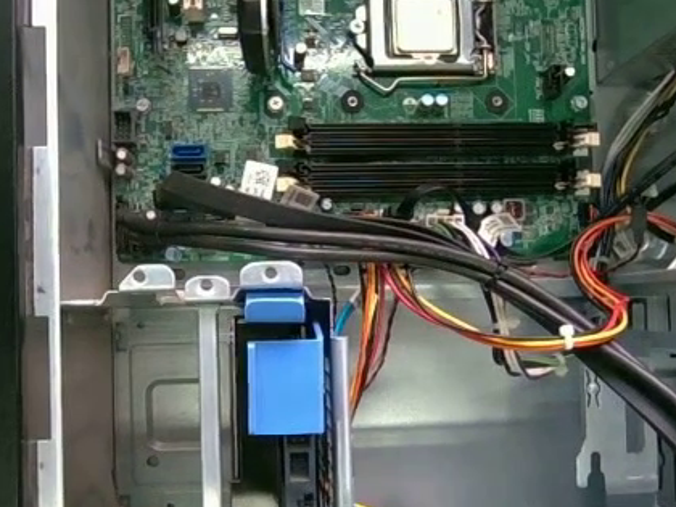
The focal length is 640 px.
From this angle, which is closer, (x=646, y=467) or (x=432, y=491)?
(x=646, y=467)

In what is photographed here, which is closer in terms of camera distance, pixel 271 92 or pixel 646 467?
pixel 646 467

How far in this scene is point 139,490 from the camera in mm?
310

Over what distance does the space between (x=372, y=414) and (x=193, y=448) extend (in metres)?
0.094

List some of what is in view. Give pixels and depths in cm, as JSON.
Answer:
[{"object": "green main board", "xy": [433, 55], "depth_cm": 33.1}, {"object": "disk", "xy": [280, 385], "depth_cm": 17.3}]

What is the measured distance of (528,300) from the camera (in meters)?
0.261

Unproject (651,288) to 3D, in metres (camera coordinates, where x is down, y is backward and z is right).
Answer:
(0.016, -0.289, 0.139)

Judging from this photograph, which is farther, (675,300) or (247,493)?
(675,300)

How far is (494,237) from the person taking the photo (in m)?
0.319

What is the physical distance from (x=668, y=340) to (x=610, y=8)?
0.577ft

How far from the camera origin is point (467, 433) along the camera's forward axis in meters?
0.336

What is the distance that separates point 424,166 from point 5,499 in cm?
23.8

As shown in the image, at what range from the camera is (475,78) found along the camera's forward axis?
33.4 cm

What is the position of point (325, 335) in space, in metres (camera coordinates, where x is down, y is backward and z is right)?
(0.025, -0.189, -0.004)

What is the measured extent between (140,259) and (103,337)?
42mm

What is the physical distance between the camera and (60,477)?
15.8cm

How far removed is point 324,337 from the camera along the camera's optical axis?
0.189m

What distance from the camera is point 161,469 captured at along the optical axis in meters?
0.313
